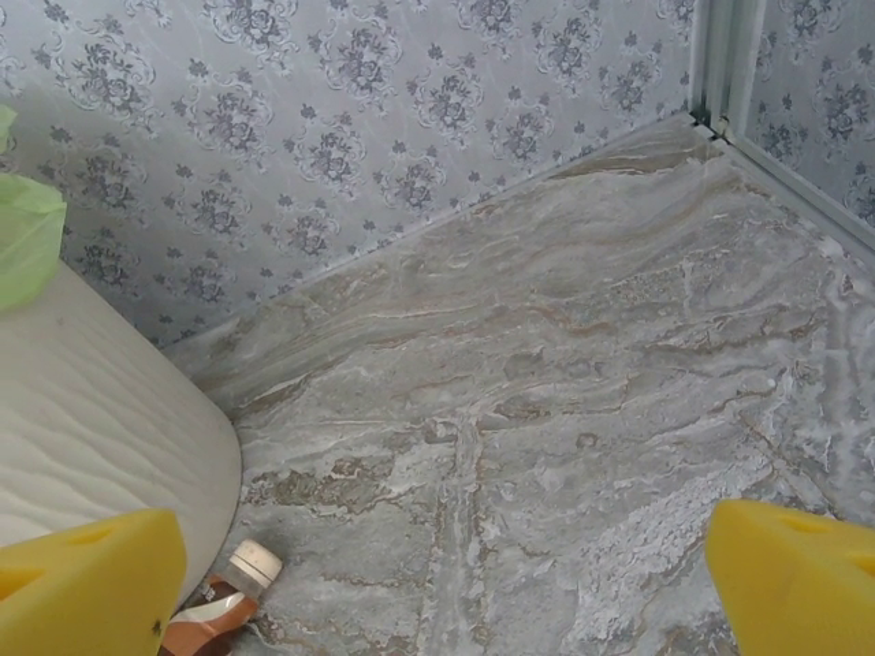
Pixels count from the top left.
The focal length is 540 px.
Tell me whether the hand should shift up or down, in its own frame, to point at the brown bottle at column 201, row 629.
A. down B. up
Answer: A
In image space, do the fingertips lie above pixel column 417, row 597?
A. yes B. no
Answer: A
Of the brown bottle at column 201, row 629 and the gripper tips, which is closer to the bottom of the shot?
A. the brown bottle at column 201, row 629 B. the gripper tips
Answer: A
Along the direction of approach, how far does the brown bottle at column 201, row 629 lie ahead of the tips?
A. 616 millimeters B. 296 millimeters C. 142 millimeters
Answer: C
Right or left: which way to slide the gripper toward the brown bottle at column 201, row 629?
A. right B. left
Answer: B
